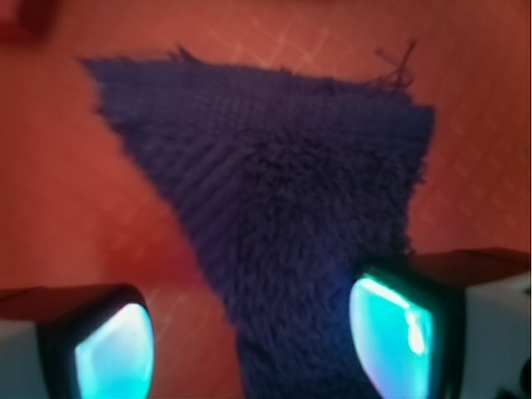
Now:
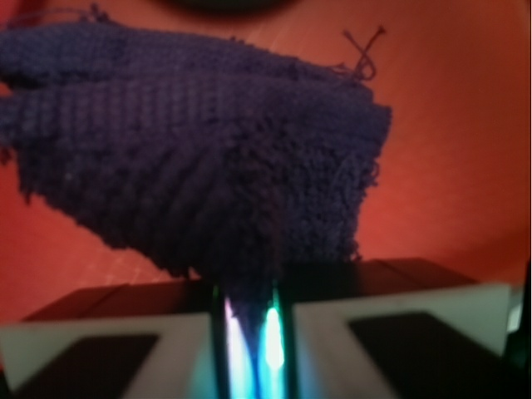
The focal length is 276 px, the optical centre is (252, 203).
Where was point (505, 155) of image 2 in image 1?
out of view
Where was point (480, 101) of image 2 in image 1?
out of view
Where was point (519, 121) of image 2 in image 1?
out of view
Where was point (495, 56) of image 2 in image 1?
out of view
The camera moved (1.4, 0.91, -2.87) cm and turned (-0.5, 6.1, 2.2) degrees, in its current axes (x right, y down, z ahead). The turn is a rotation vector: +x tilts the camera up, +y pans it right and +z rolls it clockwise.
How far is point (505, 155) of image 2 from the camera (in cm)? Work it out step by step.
Match in image 1: out of view, so can't triangulate
Depth by eye ≈ 12.6 cm
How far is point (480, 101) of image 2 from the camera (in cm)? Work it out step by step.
Match in image 1: out of view, so can't triangulate
Depth by eye ≈ 12.1 cm
